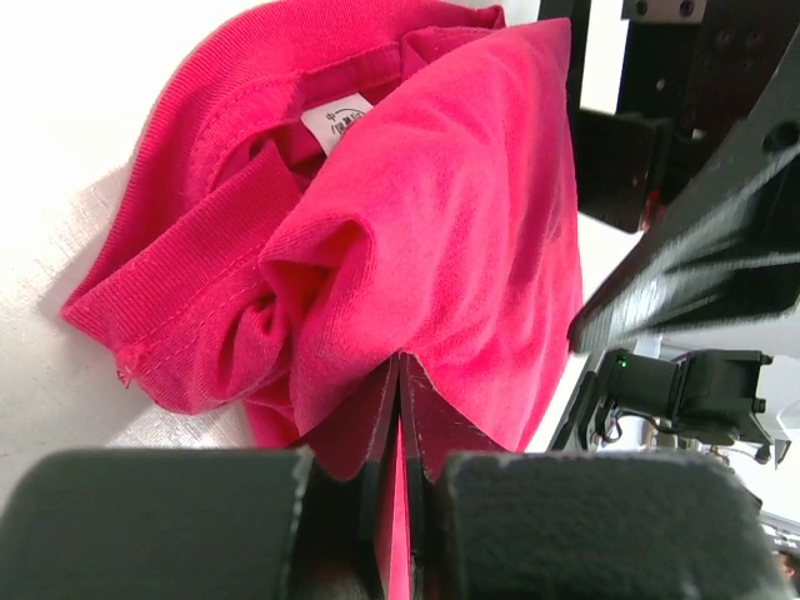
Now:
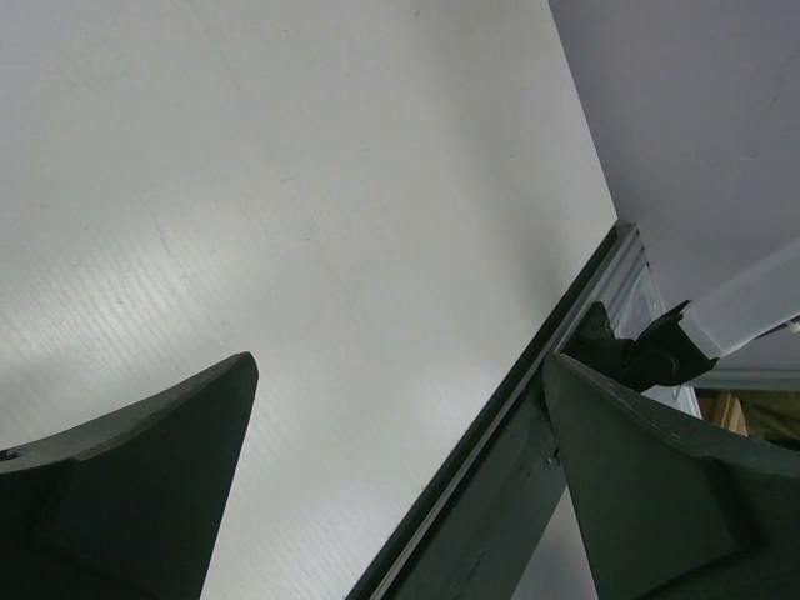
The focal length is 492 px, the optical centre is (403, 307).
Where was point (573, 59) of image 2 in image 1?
out of view
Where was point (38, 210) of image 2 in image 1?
out of view
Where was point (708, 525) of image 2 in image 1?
on the gripper
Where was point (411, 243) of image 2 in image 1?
hidden
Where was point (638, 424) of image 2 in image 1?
on the gripper
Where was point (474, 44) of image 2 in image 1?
out of view
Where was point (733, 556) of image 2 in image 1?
on the gripper
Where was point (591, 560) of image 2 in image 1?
on the gripper
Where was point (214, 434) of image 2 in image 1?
on the gripper
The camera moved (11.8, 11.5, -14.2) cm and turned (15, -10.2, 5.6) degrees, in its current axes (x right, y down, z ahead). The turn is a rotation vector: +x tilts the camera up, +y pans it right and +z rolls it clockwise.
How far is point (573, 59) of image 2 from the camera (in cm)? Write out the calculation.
Match in image 1: out of view, so can't triangulate
Depth by eye ≈ 67.9 cm
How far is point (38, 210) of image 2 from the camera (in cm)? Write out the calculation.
Match in image 1: out of view, so can't triangulate
Depth by eye ≈ 23.8 cm
